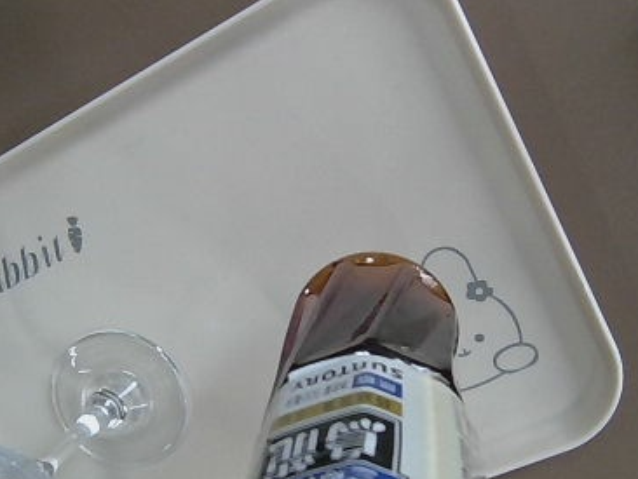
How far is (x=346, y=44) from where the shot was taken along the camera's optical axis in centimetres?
33.6

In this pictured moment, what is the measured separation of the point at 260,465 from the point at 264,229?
7.45 inches

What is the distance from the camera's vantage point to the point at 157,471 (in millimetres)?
386

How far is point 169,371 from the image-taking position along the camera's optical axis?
1.233 feet

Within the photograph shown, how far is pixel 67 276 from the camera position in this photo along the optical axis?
377 millimetres

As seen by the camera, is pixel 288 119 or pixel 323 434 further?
pixel 288 119

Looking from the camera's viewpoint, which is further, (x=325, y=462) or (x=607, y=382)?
(x=607, y=382)

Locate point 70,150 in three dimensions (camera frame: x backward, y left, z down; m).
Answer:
(-0.365, 0.113, -0.040)

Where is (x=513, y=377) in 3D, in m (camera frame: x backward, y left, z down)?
(-0.347, -0.083, 0.059)

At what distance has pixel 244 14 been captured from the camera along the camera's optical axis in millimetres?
339

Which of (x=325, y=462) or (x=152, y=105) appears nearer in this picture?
(x=325, y=462)

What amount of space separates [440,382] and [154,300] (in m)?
0.203

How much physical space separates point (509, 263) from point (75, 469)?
0.235 m

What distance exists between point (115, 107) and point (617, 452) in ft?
0.867

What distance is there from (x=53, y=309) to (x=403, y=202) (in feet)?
0.574

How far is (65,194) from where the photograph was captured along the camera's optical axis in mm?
369

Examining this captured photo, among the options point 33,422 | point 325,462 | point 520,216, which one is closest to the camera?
point 325,462

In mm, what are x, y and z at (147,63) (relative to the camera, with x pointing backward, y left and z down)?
(-352, 74, -76)

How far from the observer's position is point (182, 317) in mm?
370

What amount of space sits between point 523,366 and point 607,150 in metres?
0.095

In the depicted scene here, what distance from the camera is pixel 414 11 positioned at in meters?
0.329

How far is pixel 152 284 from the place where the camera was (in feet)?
1.214

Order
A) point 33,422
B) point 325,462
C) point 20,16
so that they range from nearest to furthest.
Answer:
point 325,462 → point 20,16 → point 33,422
